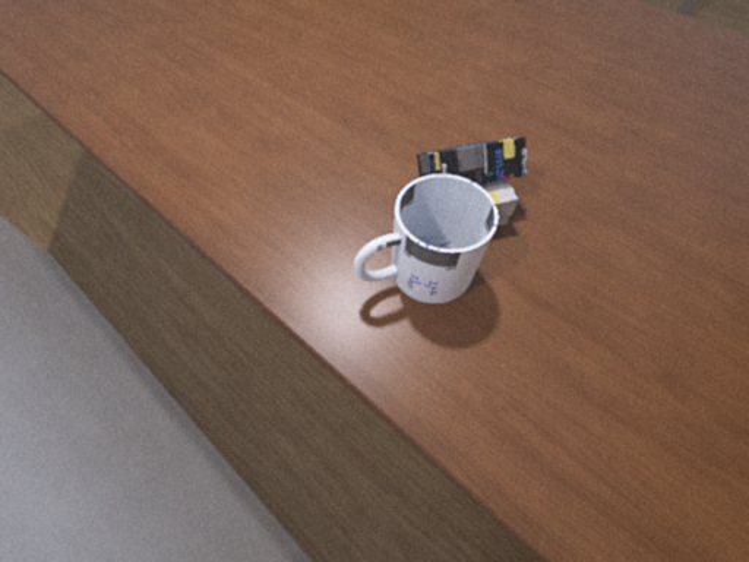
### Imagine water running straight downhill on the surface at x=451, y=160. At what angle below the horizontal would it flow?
49°

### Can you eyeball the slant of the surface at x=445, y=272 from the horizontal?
90°

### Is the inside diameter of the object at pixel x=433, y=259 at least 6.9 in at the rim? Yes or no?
no

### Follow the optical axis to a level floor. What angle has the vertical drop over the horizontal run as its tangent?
59°

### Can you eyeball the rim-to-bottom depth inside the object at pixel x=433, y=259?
3.4 in

